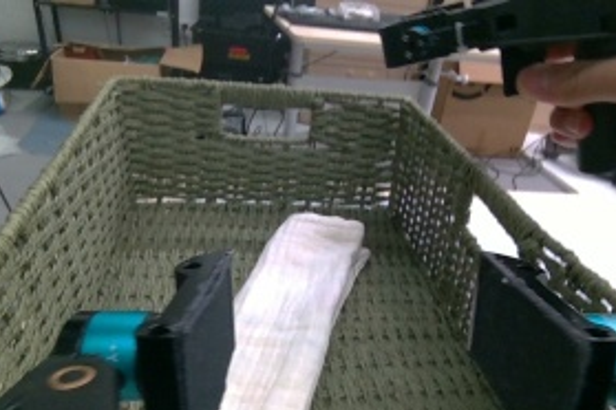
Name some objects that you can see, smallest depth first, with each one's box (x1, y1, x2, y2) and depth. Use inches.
brown cardboard box: [51, 42, 201, 106], 89.4 in
brown cardboard box: [431, 60, 537, 157], 96.8 in

